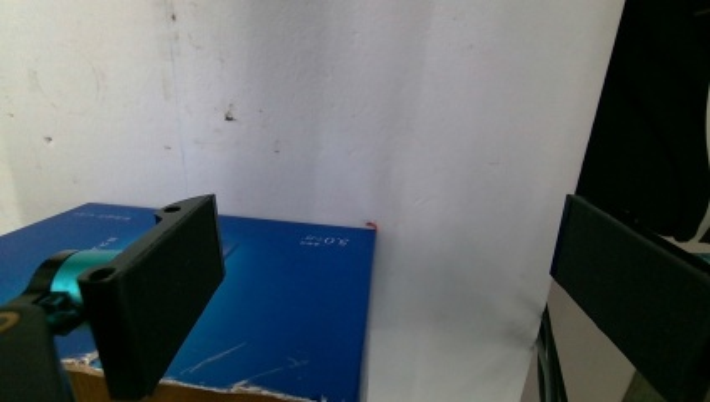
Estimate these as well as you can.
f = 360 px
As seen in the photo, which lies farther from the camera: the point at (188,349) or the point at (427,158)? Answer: The point at (427,158).
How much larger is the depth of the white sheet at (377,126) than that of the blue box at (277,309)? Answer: Approximately 71 millimetres.
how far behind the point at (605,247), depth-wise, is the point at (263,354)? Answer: Approximately 74 millimetres.
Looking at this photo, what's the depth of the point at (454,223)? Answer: Approximately 268 millimetres.
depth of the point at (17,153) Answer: Approximately 290 millimetres.
